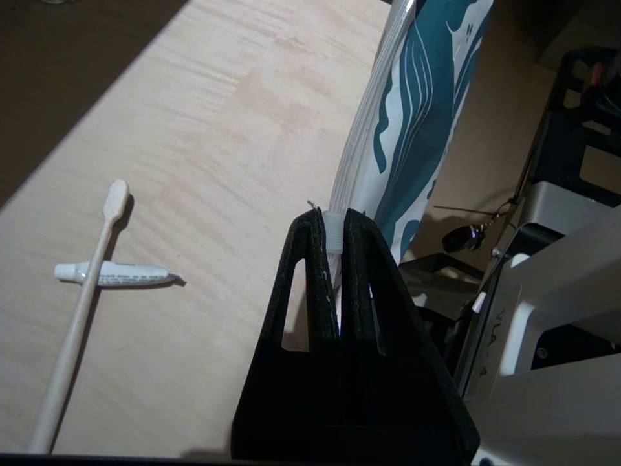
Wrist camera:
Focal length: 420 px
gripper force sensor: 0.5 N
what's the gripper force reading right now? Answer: 0.5 N
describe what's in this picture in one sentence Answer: A black gripper is holding the clear zip edge of a teal and white patterned bag over a light wooden table, with a toothbrush and a small white tube lying to the left.
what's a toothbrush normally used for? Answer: It's used for cleaning teeth.
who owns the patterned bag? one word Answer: Unknown
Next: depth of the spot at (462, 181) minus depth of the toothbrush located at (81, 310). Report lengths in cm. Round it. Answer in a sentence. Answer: Relative to the camera, the spot at (462, 181) is deeper than the toothbrush located at (81, 310) by 97 cm.
